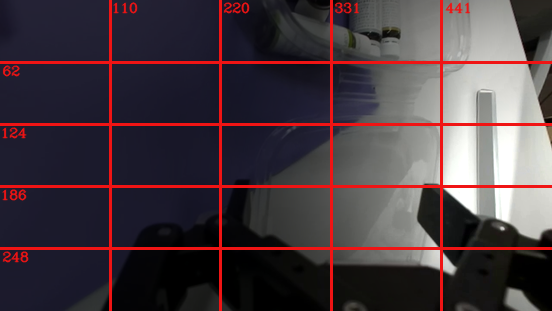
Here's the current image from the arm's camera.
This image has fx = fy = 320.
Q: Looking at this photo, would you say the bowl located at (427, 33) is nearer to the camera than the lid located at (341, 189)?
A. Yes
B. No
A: B
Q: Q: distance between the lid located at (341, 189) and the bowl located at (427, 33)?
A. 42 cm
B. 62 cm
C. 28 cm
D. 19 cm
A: D
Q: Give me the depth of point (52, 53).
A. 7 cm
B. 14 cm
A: B
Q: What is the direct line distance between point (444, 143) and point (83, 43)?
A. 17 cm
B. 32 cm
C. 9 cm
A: B
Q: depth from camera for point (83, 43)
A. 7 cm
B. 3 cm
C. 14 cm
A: C
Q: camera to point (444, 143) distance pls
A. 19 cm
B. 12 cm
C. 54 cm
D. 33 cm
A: D
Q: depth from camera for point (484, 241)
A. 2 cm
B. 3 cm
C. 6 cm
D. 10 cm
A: D
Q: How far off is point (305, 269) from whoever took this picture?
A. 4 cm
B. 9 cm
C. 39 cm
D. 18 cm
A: B
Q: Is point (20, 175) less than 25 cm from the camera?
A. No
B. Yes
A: B
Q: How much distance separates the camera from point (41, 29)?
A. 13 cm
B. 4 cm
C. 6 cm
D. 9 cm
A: A
